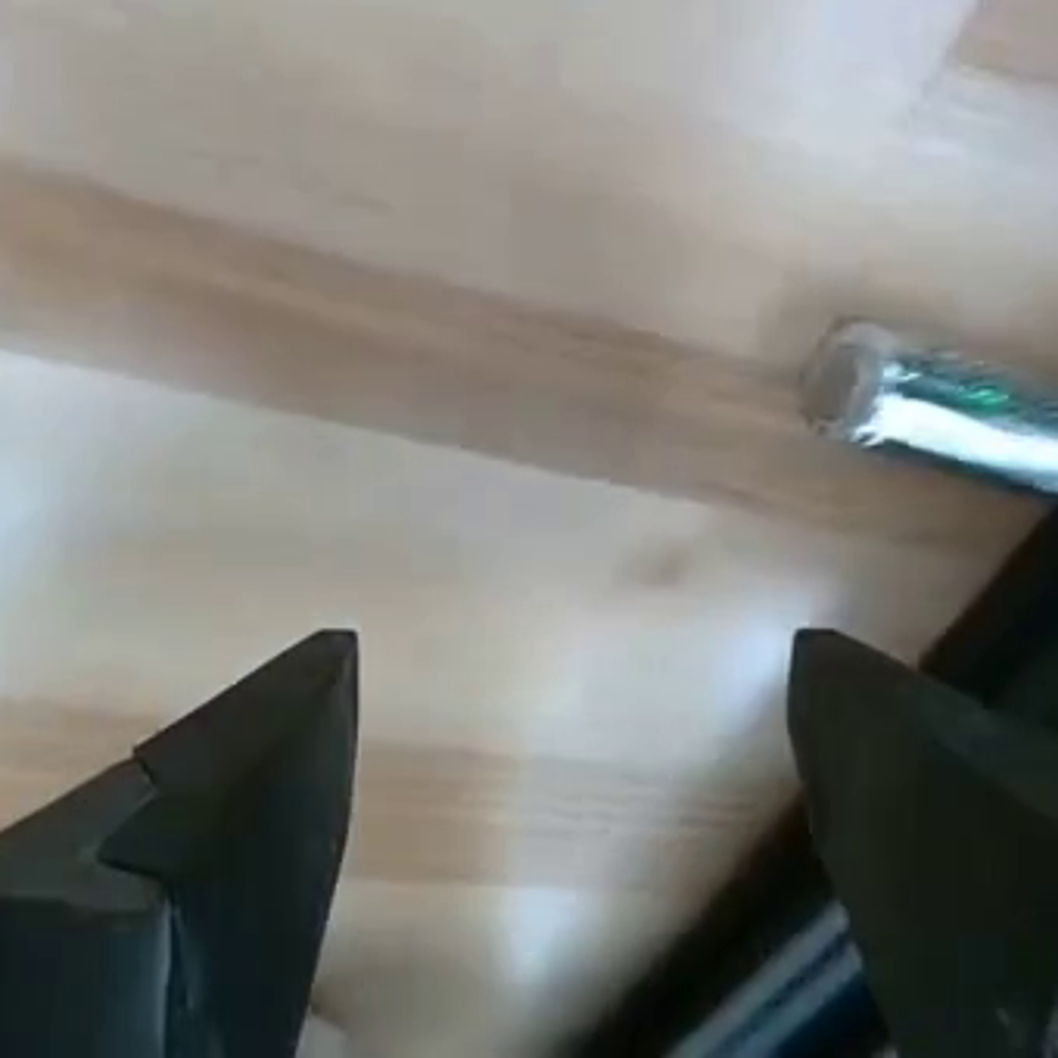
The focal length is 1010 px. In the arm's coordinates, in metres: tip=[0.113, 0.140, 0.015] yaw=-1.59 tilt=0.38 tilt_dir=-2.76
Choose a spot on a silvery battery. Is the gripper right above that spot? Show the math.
Silvery battery: pixel (981, 415)
Where the gripper would land: (524, 523)
Gap right in the picture ≈ 0.054 m
Gap up in the picture ≈ 0.016 m
Picture right, in the arm's axes = (cos(yaw), sin(yaw)) = (cos(-1.59), sin(-1.59)) = (-0.019, -1.000)
Picture up, in the arm's axes = (-sin(yaw), cos(yaw)) = (1.000, -0.019)
Move = gap right * picture right + gap up * picture up = 0.054 * (-0.019, -1.000) + 0.016 * (1.000, -0.019) = (0.015, -0.054) m
New position = tip + move = (0.113, 0.140) + (0.015, -0.054) = (0.128, 0.086) m
Length of the move = sqrt(0.015^2 + (-0.054)^2) = 0.056 m
Lined up (within 0.02 m)? 0.056 >= 0.02, so no
